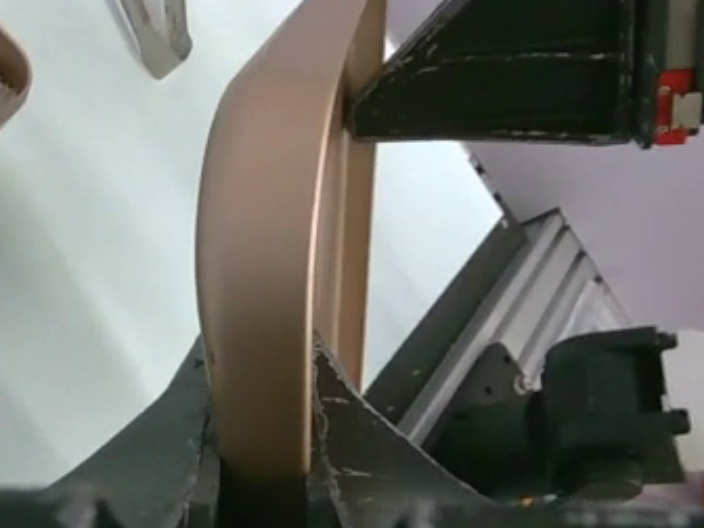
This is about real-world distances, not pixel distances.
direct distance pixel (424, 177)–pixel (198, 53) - 8.6 inches.
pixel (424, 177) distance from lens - 25.8 inches.
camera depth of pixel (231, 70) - 21.2 inches.
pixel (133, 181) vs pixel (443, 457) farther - Pixel (443, 457).
